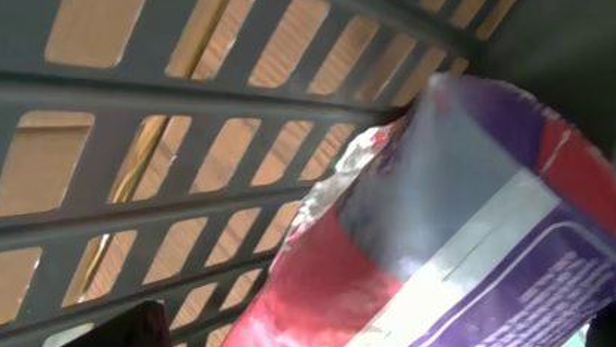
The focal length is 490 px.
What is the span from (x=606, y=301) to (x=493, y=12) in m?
0.123

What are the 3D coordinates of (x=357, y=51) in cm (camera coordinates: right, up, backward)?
(1.5, 3.5, -13.8)

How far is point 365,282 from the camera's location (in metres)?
0.097

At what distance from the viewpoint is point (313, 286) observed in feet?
0.344

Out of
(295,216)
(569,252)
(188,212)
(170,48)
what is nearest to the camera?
(569,252)

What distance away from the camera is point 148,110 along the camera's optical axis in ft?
0.354

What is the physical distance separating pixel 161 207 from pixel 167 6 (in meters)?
0.059

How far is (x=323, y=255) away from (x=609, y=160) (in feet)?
0.453

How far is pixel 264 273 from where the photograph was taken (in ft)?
0.682

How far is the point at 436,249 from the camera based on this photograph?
0.288ft

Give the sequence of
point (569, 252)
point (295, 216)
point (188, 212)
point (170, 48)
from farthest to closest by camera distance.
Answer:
point (295, 216), point (188, 212), point (170, 48), point (569, 252)

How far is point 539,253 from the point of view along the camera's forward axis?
80 mm

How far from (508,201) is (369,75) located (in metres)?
0.081

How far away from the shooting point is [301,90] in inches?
5.32

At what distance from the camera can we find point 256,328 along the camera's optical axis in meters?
0.116

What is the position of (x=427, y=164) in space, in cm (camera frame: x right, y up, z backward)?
(2.3, 0.2, -8.9)

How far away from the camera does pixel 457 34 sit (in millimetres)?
167

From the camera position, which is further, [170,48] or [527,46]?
[527,46]

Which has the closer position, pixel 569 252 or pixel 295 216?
pixel 569 252

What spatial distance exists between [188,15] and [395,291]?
67mm

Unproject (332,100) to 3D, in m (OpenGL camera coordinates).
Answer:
(0.008, 0.022, -0.148)

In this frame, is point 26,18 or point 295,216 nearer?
point 26,18

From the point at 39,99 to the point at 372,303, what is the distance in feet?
0.233
